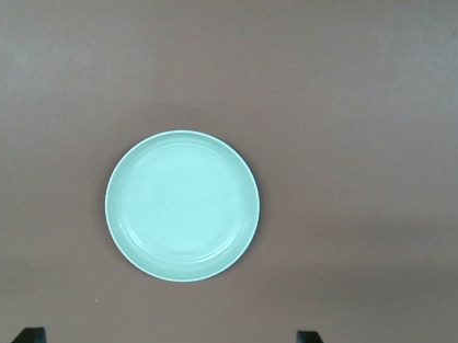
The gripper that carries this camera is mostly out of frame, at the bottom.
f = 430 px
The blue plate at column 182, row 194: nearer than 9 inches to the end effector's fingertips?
No
